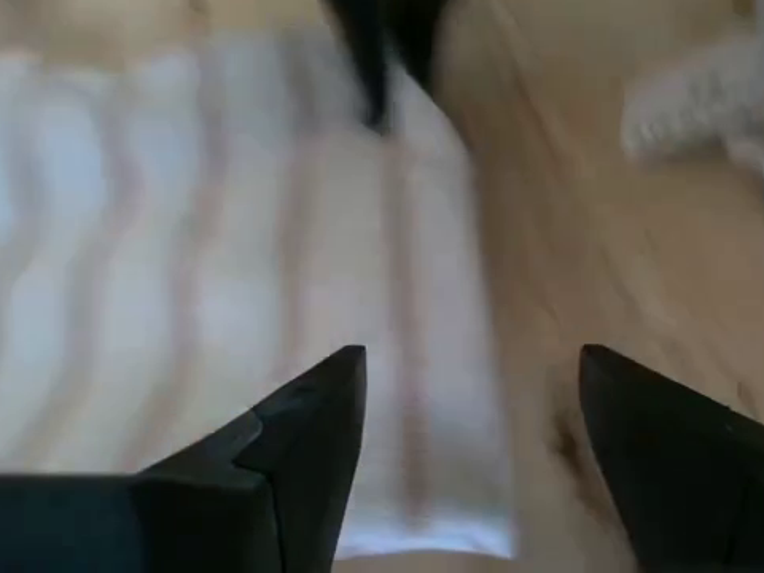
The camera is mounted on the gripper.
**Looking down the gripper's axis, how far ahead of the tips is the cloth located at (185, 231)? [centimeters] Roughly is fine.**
Around 8 centimeters forward.

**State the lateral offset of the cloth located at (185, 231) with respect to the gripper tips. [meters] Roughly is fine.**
My estimate is 0.10 meters to the left.

